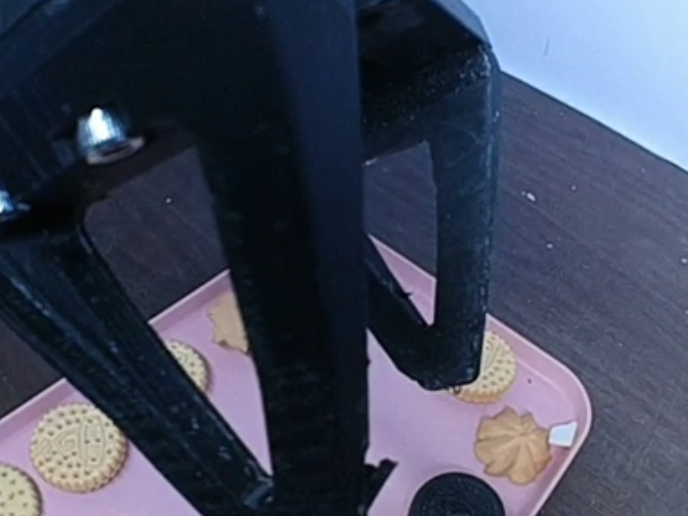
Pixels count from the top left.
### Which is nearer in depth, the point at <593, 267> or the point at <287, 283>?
point at <287, 283>

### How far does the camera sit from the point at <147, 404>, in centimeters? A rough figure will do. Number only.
8

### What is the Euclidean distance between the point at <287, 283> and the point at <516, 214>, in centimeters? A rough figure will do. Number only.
42

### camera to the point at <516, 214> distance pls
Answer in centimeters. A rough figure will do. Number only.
45

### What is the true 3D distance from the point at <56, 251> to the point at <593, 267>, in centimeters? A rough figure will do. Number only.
41

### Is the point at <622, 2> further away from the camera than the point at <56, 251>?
Yes

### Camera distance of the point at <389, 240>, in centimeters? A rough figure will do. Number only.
41

